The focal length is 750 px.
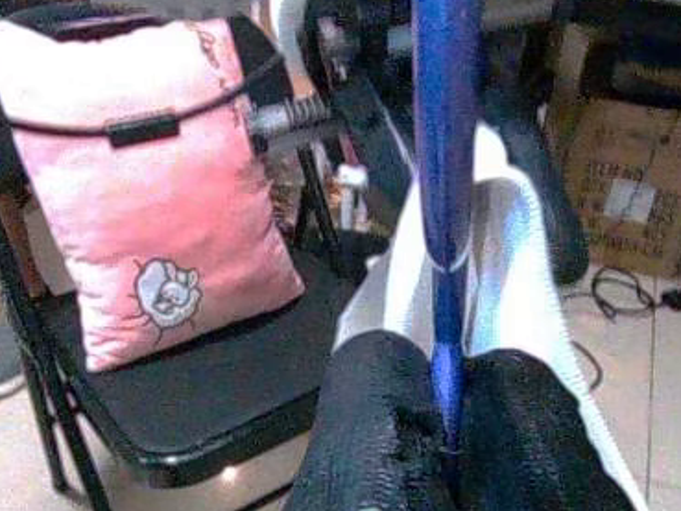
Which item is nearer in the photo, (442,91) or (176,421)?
(442,91)

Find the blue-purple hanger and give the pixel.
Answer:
[442, 91]

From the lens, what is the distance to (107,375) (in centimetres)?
86.3

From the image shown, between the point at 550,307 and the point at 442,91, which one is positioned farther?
the point at 550,307

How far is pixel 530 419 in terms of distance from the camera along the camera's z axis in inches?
2.82

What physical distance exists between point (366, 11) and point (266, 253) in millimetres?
744

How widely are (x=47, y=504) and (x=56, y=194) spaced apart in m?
0.591

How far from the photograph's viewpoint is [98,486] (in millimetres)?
892

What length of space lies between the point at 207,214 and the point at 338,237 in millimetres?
227

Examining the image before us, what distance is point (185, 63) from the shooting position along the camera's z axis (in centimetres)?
84.9

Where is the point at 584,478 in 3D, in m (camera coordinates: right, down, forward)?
(0.022, 0.020, 0.064)

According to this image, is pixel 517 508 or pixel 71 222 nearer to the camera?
pixel 517 508

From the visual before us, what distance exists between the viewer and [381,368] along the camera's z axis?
0.081 meters

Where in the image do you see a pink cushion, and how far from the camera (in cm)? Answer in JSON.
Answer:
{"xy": [133, 222], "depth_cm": 84.3}

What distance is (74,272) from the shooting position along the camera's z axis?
0.840m

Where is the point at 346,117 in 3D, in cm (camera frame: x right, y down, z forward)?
(0.2, -4.1, 22.9)

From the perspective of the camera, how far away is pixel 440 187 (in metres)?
0.081

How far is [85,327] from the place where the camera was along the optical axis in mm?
853

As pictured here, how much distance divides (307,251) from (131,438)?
393 mm
